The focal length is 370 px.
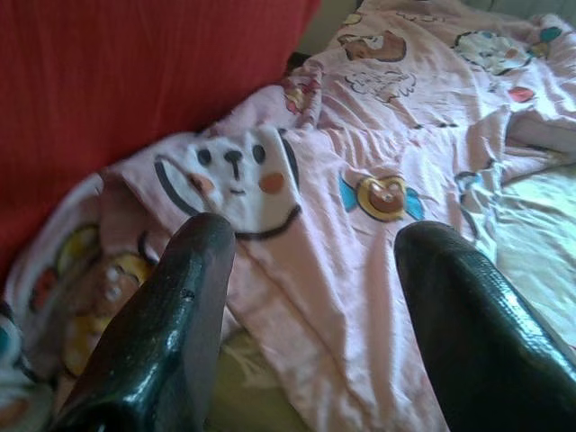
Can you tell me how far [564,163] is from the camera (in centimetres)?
66.3

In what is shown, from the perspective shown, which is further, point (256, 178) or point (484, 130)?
point (484, 130)

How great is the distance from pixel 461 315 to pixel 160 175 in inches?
13.72

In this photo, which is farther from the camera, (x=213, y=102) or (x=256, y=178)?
(x=213, y=102)

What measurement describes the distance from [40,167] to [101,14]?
14.6 centimetres

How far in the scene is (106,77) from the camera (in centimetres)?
32.5

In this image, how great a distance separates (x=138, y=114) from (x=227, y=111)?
0.203m

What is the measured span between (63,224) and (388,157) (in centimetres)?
40.2

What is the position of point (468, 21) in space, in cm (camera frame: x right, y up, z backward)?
(52.7, 57.3, -103.5)

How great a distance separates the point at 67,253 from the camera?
0.366 m

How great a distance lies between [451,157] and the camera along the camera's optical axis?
1.885 ft

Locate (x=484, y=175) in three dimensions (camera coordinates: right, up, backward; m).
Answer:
(0.290, 0.065, -0.526)

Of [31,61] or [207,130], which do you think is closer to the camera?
[31,61]

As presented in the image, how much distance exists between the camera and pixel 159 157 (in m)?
0.385

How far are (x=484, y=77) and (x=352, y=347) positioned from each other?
0.784 m

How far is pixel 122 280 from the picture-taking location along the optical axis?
0.342 m

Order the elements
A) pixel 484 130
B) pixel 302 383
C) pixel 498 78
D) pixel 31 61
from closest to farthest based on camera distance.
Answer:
1. pixel 31 61
2. pixel 302 383
3. pixel 484 130
4. pixel 498 78

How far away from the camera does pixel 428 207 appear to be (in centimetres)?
49.3

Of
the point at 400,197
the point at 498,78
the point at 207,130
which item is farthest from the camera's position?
the point at 498,78

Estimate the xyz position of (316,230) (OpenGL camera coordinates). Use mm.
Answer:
(32, -13, -396)

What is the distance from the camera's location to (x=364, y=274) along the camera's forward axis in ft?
1.351

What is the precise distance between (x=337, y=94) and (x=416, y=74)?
226 millimetres

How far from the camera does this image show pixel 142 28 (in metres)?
0.320
